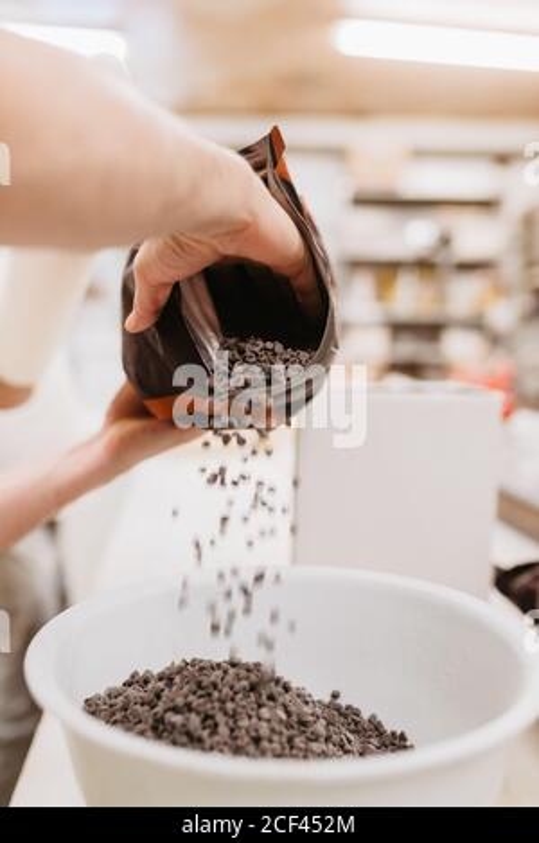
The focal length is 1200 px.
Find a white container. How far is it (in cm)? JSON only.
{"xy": [406, 486], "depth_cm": 112.7}
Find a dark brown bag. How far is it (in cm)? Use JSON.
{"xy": [230, 301], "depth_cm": 95.3}
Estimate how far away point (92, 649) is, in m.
0.865
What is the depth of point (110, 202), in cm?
70.9
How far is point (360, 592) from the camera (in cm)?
93.0
